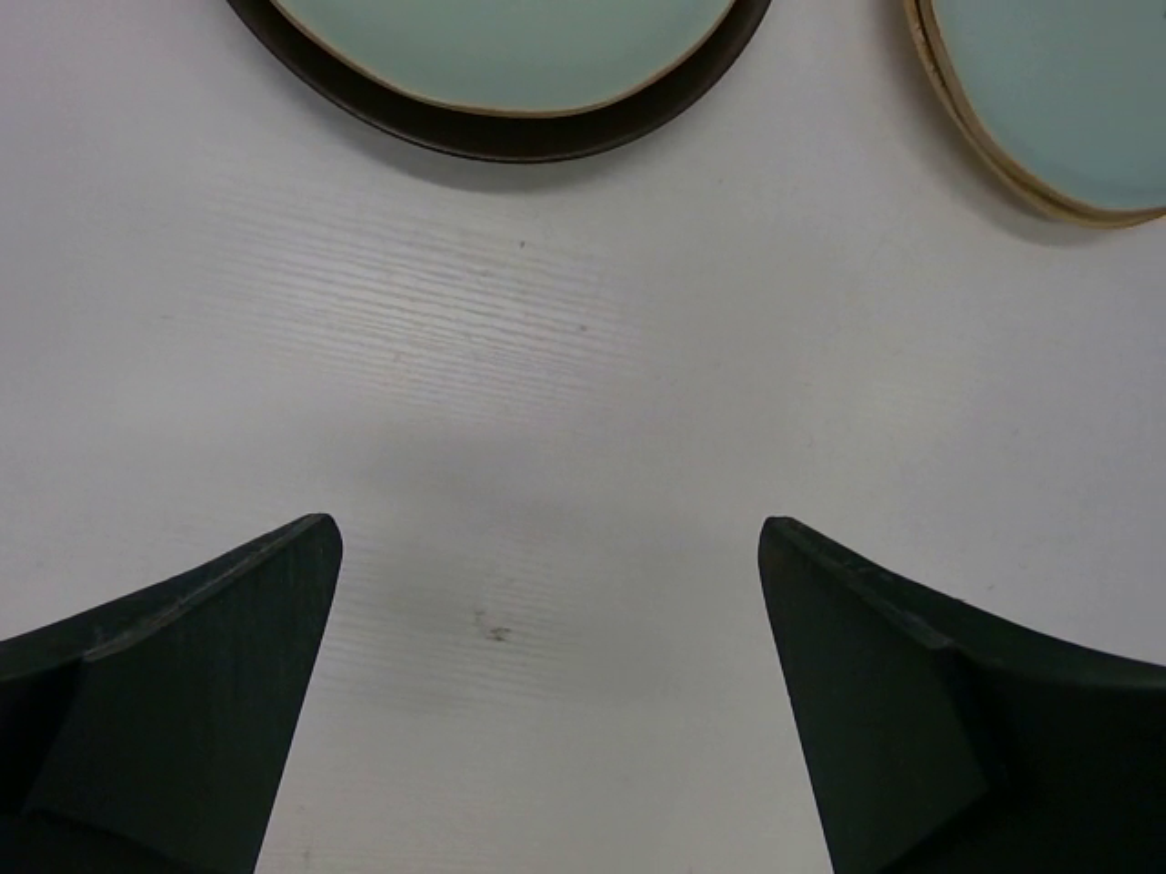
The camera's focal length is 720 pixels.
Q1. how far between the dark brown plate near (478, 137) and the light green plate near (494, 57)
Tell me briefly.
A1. That's roughly 3.3 cm.

